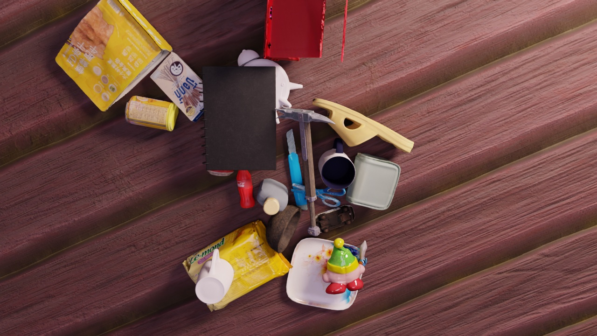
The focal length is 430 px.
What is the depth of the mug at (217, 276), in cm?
99.9
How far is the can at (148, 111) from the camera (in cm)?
99.8
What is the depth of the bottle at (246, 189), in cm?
105.2
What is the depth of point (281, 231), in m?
1.012
